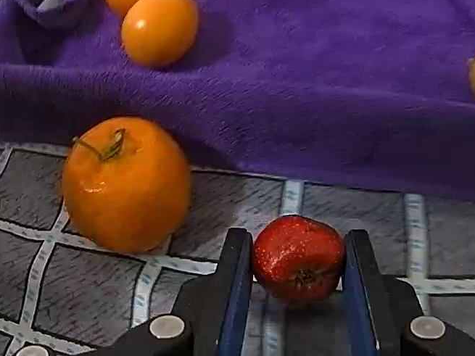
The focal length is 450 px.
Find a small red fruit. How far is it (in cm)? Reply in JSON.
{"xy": [298, 257], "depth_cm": 10.6}
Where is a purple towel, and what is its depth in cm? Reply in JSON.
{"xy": [331, 90], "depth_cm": 13.3}
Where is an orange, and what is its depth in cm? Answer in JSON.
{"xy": [125, 175], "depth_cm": 12.0}
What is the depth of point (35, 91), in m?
0.15
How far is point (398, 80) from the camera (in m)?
0.18
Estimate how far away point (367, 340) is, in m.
0.08
